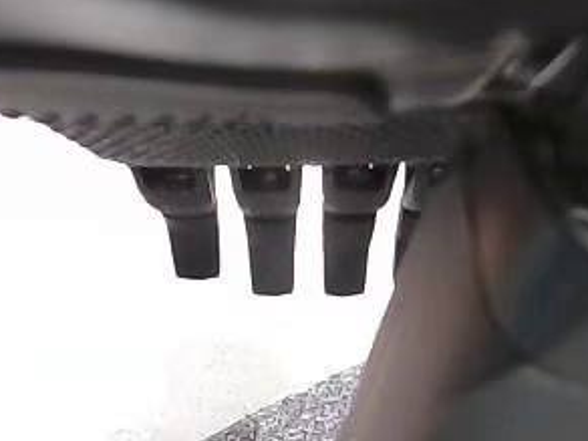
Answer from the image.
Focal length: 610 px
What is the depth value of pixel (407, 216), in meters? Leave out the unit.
0.128
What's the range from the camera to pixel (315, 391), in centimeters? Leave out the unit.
53.8
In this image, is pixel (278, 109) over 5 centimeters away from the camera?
Yes.
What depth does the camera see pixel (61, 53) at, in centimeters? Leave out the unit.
6.4
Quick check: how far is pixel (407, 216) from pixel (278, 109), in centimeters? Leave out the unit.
6.3
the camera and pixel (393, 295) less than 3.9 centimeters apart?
No.
